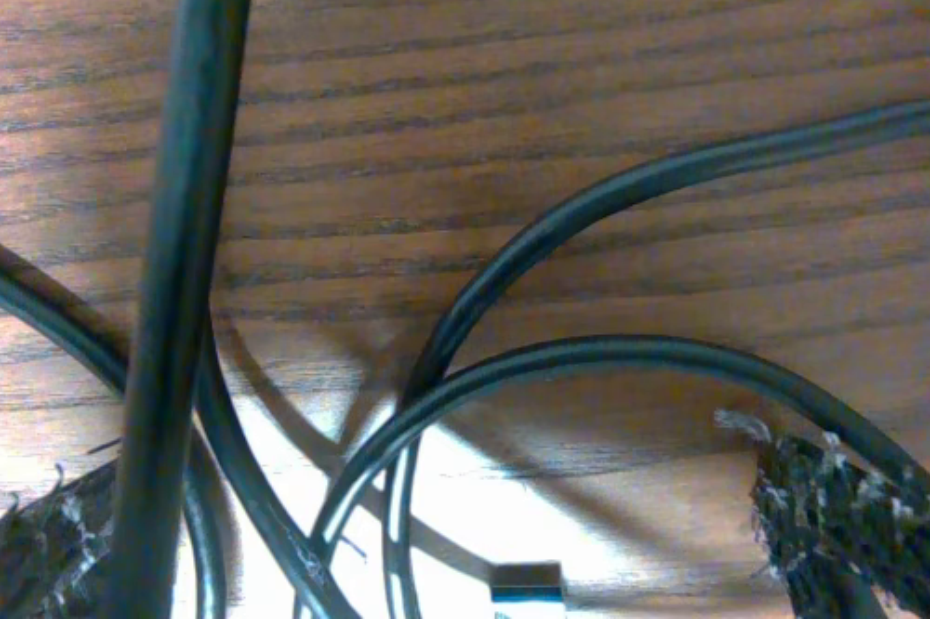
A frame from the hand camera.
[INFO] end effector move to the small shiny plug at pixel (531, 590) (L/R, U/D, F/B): right 14 mm, down 18 mm, back 1 mm
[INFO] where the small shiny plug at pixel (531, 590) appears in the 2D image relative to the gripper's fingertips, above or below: below
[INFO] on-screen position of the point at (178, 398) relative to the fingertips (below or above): above
